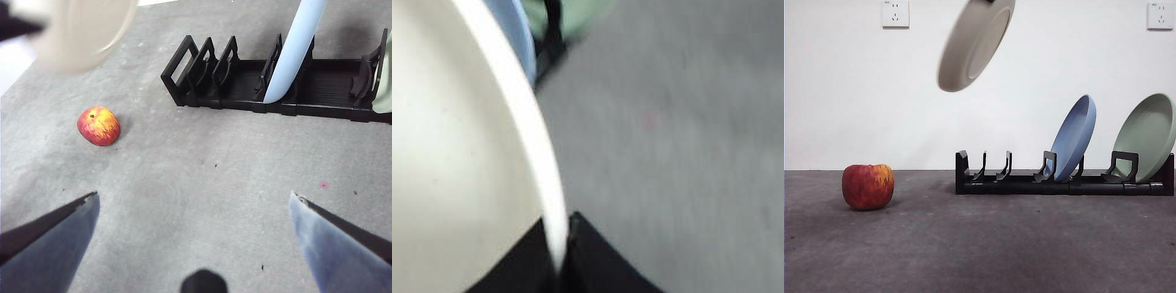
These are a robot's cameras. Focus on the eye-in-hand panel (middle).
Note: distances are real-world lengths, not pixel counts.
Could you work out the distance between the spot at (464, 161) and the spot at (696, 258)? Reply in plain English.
Measured point to point, the spot at (464, 161) and the spot at (696, 258) are 32.2cm apart.

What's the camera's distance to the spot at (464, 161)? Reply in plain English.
Along the camera's viewing axis, the spot at (464, 161) is 14.5cm out.

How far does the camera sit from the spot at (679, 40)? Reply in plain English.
The distance from the camera to the spot at (679, 40) is 55.9cm.

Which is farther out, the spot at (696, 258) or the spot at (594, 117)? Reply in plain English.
Of the spot at (696, 258) and the spot at (594, 117), the one sitting further away is the spot at (594, 117).

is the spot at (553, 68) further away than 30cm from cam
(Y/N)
Y

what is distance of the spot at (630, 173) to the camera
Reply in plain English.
By my estimate, the spot at (630, 173) is 47.1cm from the camera.

